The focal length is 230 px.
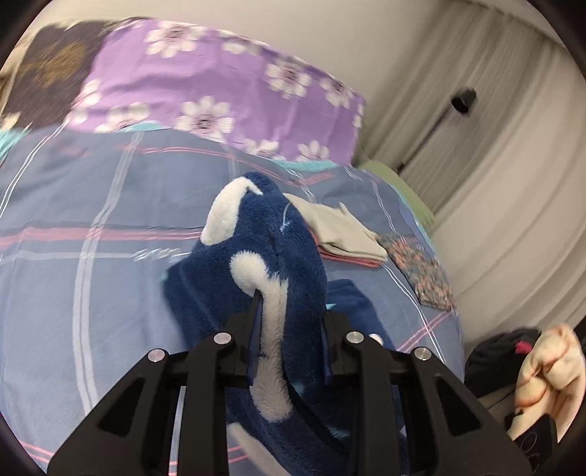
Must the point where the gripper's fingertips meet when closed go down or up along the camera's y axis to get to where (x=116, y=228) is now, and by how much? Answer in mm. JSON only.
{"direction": "up", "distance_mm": 53}

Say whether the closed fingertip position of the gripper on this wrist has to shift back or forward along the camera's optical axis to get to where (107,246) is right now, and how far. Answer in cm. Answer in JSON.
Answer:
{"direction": "forward", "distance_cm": 12.2}

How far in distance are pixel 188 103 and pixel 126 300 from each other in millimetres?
854

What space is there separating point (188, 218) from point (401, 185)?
1124mm

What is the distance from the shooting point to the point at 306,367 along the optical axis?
84 mm

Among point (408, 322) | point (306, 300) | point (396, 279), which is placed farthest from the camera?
point (396, 279)

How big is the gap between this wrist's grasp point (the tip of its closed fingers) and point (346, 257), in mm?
370

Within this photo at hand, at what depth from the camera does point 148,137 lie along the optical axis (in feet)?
1.77

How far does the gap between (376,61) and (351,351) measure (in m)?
1.77

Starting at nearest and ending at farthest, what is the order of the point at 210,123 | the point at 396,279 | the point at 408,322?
1. the point at 408,322
2. the point at 396,279
3. the point at 210,123

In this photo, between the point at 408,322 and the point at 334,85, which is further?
the point at 334,85

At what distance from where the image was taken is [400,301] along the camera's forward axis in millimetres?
455

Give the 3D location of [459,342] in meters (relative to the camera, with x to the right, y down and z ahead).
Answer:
(0.488, 0.297, 0.464)

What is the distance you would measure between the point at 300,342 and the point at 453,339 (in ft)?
2.06

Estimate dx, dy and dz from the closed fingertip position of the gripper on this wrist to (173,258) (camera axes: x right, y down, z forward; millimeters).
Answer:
(-168, -7, 164)

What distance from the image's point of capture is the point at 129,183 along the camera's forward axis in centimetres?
41.6

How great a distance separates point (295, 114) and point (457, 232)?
1.03 m

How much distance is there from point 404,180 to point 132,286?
146.9 centimetres

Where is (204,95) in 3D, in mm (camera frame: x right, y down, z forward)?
(-358, -607, 765)

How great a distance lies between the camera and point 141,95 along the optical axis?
0.61 meters

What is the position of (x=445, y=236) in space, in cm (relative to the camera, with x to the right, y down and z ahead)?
(81.3, -1.4, 97.5)

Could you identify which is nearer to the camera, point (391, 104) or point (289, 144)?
point (289, 144)

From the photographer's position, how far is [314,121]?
109.3 centimetres

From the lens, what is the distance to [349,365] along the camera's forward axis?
2.56 inches

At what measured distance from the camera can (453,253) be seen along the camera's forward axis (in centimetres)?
93.6

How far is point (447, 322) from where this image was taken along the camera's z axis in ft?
1.62

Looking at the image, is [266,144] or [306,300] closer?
[306,300]
